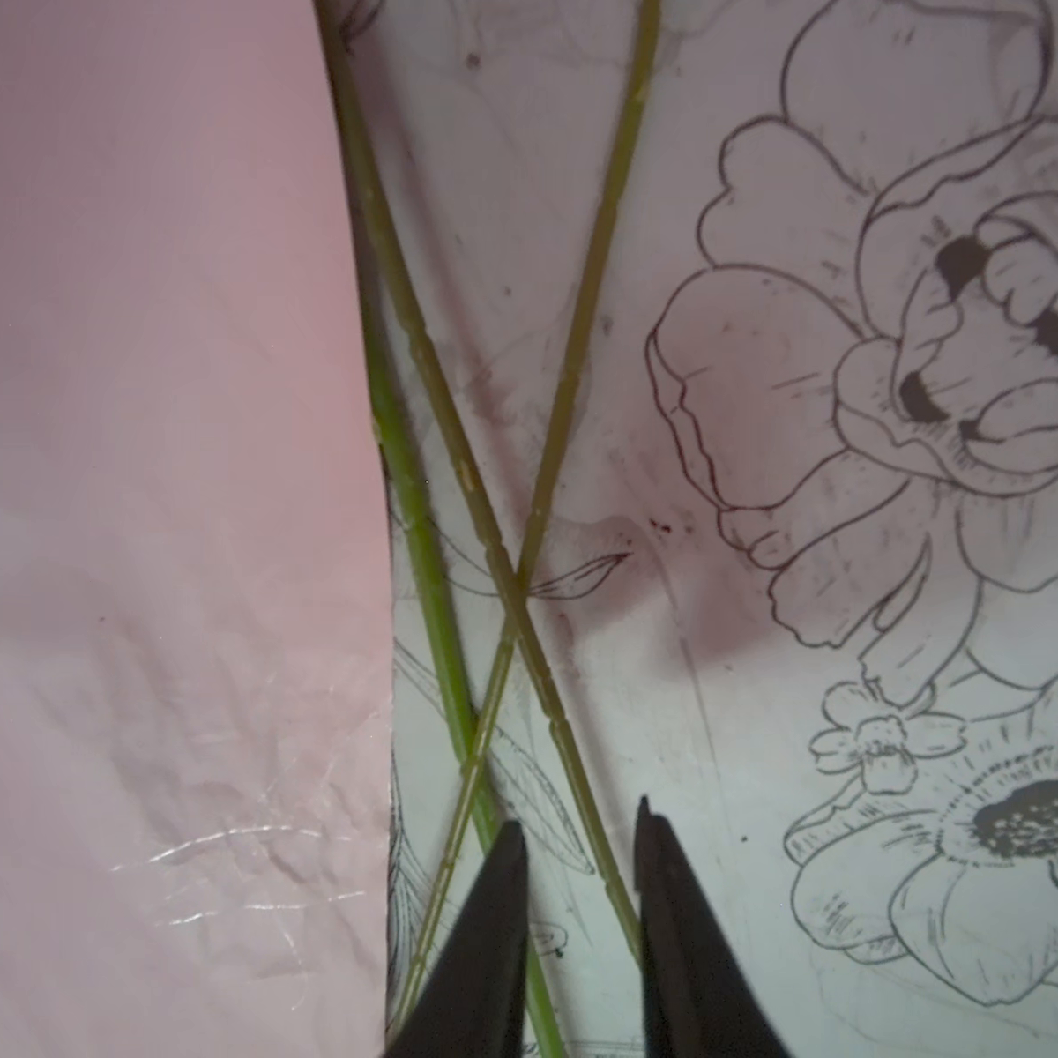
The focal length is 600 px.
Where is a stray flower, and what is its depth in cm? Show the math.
Location: (880, 740)
Endpoints: (870, 792), (898, 710)
Span in pixels = √((898 - 870)² + (792 - 710)²) = 87 px
Real span ≈ 1.7 cm
Depth = focal length · real span / span in pixels = 600 · 1.7 / 87 = 11.7 cm
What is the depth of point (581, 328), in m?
0.102
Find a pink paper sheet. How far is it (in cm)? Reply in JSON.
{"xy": [69, 545], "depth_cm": 13.9}
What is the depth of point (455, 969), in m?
0.066
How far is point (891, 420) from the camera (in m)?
0.096
